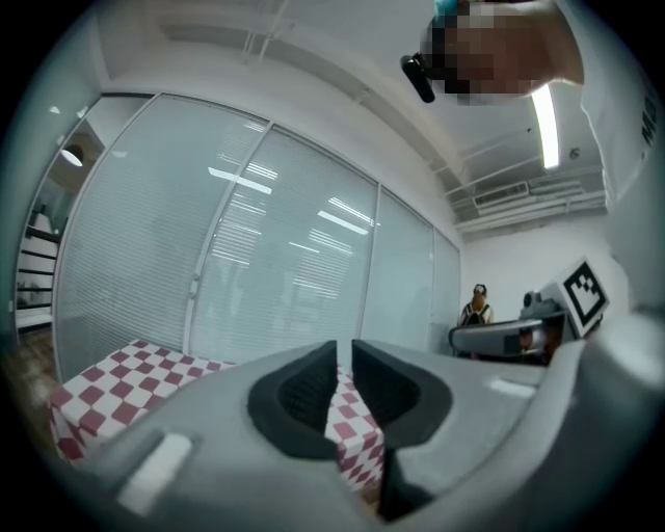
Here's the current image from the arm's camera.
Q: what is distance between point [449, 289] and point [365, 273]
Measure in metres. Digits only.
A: 1.85
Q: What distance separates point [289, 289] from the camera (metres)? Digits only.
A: 0.97
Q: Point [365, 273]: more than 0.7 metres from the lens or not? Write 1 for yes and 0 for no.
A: 1
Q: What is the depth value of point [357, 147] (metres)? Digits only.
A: 1.47
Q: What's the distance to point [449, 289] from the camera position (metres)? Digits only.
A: 2.20
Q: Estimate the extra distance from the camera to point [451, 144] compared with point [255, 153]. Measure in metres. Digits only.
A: 0.80
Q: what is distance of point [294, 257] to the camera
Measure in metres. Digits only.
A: 1.01
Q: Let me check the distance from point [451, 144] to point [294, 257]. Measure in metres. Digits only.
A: 2.81
